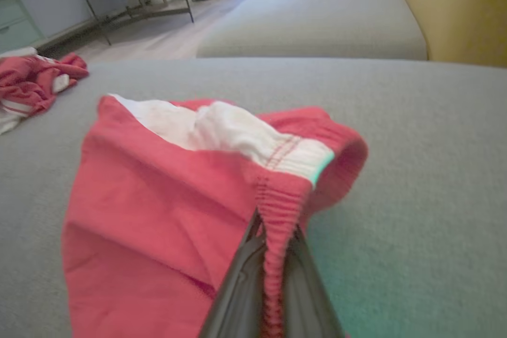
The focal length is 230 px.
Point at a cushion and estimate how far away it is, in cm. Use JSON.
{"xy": [323, 28], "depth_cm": 51.0}
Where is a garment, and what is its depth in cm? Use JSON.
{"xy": [181, 169], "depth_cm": 14.0}
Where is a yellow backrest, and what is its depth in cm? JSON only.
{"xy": [502, 33], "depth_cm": 36.3}
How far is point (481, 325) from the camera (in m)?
0.115
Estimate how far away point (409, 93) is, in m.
0.245
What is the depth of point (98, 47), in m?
1.872
